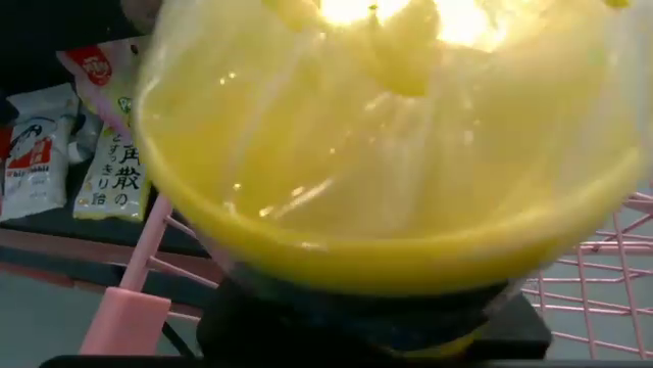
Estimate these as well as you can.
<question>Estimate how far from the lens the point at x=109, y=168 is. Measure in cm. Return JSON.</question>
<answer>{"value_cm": 46.2}</answer>
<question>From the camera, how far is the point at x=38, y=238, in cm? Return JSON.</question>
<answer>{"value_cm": 49.7}</answer>
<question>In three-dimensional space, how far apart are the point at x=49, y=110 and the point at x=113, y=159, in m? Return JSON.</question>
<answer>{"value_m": 0.195}</answer>
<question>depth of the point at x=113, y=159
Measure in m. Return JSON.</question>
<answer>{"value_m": 0.465}</answer>
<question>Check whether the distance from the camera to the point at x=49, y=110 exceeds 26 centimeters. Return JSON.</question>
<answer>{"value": true}</answer>
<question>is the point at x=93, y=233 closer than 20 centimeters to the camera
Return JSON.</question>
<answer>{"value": false}</answer>
